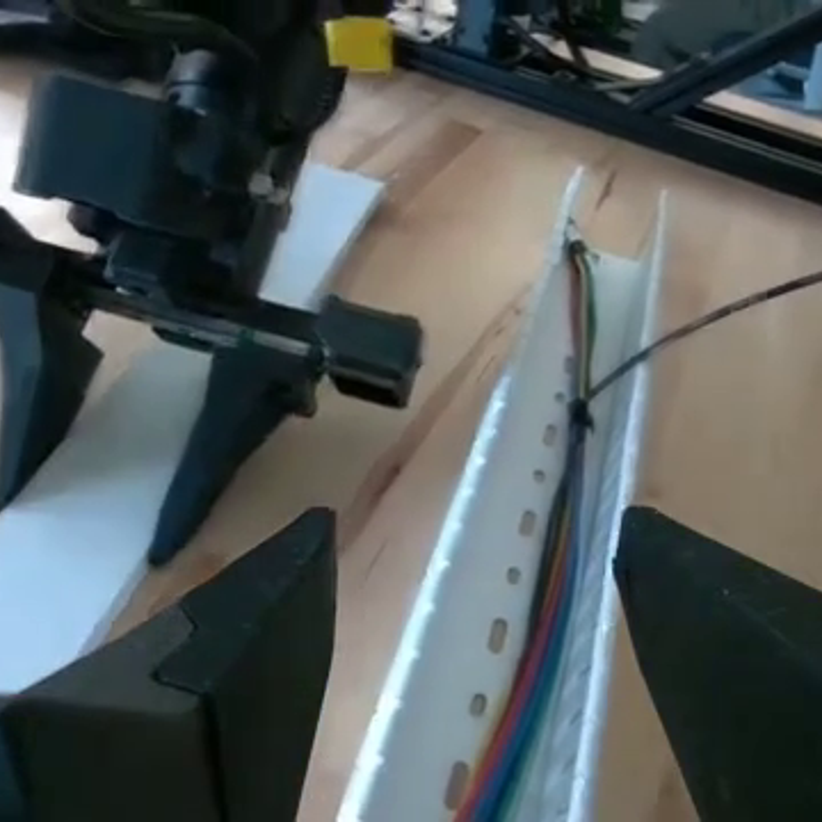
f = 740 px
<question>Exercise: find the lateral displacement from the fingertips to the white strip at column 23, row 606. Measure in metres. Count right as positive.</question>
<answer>-0.131</answer>
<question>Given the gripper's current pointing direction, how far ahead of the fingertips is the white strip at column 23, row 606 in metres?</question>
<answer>0.100</answer>
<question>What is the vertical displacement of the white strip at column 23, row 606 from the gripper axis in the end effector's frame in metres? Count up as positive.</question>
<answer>-0.080</answer>
